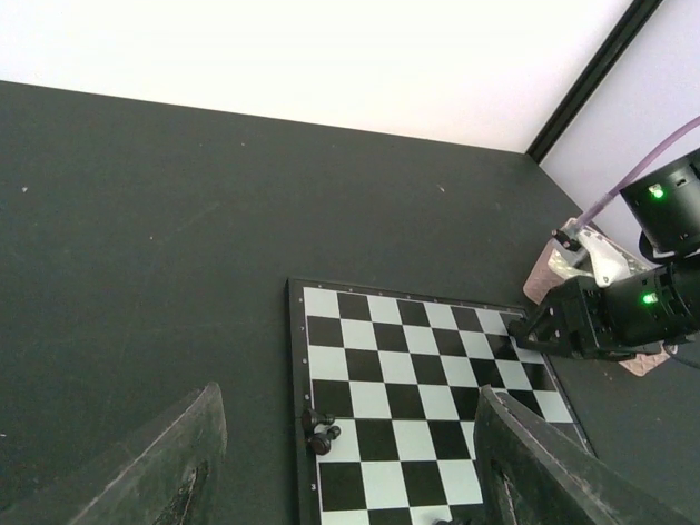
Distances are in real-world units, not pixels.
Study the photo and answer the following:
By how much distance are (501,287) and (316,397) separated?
12.02 inches

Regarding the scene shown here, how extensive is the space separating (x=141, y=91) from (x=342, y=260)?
374 millimetres

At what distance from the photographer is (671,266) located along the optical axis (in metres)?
0.33

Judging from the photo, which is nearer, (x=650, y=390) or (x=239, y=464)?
(x=239, y=464)

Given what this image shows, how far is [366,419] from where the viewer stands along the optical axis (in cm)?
33.4

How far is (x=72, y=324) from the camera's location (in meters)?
0.32

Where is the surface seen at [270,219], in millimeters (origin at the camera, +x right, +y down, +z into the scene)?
(-87, -47, 480)

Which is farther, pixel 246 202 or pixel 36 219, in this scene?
pixel 246 202

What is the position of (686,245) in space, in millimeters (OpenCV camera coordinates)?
(236, -12, 303)

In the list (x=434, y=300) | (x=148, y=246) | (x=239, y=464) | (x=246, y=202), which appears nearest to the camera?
(x=239, y=464)

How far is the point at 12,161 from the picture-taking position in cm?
41.5

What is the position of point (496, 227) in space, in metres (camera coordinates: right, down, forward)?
(0.215, -0.051, 0.638)

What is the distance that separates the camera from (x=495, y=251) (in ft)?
1.94

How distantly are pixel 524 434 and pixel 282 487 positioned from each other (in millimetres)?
268

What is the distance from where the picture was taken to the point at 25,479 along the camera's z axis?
251mm

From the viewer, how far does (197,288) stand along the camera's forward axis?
1.262ft

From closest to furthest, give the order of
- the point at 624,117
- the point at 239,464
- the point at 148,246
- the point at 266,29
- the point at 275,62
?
the point at 239,464 < the point at 148,246 < the point at 266,29 < the point at 275,62 < the point at 624,117

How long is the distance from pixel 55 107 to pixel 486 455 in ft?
1.92

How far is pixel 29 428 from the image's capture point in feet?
0.88

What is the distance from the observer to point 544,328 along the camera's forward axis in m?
0.42

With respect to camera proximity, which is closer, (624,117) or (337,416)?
(337,416)

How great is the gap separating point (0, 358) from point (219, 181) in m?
0.27

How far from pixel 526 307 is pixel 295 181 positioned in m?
0.32
